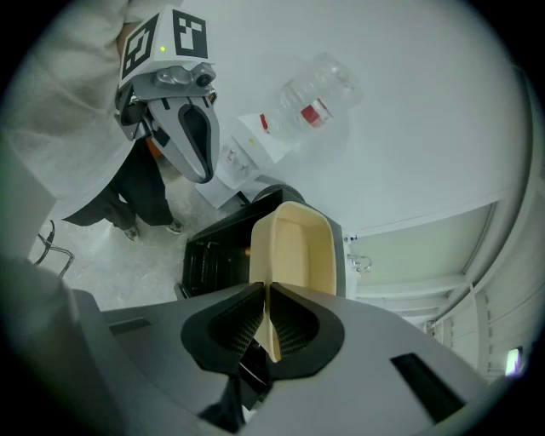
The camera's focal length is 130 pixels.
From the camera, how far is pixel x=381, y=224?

roughly 34.9 inches

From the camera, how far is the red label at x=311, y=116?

roughly 17.4 inches

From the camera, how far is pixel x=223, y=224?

roughly 16.0 inches

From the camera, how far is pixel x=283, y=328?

roughly 3.3 inches

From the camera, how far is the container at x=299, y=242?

roughly 7.0 inches

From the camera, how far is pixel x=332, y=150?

roughly 27.9 inches

